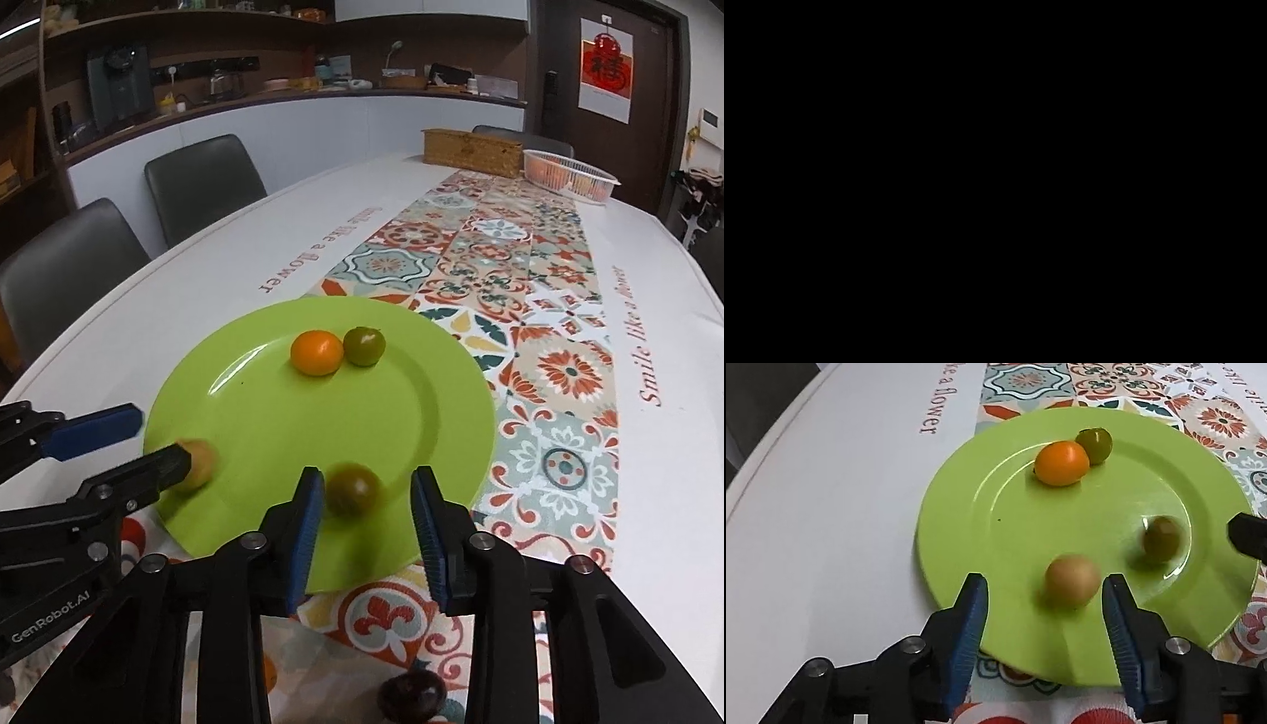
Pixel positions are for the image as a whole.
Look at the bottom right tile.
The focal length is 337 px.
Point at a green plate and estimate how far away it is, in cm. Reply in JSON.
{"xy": [995, 519], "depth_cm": 21.6}
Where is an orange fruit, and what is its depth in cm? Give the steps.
Pixel: (1061, 463)
Edges: (1033, 473), (1087, 455)
Size in the image = √((1087 - 1033)² + (473 - 455)²) = 57 px
True size ≈ 3.8 cm
Distance from the camera = focal length · true size / size in the image = 337 · 3.8 / 57 = 22.5 cm
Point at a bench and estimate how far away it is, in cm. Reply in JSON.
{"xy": [830, 476], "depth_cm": 26.1}
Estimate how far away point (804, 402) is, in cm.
36.9
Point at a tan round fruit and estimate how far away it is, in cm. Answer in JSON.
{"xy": [1072, 581], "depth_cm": 15.9}
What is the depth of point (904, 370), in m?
0.404
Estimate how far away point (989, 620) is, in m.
0.158
